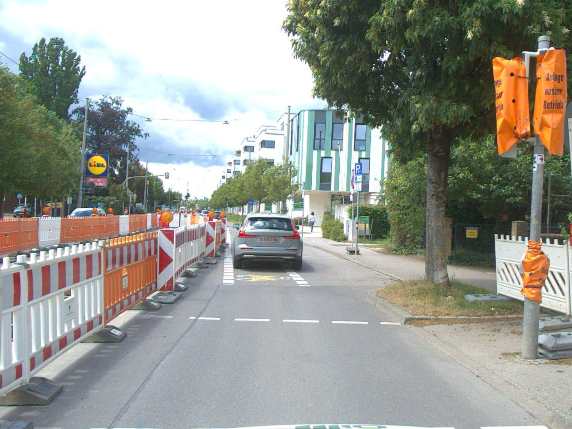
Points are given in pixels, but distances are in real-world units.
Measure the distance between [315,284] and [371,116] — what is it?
3.87 metres

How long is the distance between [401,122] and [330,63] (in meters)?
1.60

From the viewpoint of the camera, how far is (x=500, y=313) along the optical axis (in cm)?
853

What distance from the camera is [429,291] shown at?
10026 mm

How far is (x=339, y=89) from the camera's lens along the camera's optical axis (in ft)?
38.3

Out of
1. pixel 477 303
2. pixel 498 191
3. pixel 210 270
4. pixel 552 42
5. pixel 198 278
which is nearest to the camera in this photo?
pixel 552 42

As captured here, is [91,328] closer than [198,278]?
Yes

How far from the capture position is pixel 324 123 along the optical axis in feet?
191

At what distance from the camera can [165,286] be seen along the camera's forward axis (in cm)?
1004

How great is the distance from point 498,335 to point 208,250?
36.4ft

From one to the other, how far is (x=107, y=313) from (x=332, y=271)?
921 centimetres

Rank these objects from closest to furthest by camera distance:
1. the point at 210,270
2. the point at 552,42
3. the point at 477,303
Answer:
the point at 552,42 → the point at 477,303 → the point at 210,270

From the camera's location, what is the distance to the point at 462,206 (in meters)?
18.3

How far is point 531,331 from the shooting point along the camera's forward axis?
741 cm

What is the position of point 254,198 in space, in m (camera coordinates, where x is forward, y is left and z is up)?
(70.54, 3.84, 1.87)

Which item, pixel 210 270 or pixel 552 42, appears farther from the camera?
pixel 210 270

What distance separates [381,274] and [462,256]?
5.28 metres

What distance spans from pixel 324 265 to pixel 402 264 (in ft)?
8.04

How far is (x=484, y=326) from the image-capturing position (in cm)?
786

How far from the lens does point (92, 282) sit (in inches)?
254

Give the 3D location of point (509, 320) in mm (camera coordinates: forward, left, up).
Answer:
(8130, -3202, -1448)

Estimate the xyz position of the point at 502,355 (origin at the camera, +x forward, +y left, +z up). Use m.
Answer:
(6.31, -2.40, -1.49)

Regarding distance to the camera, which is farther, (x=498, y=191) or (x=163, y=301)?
(x=498, y=191)
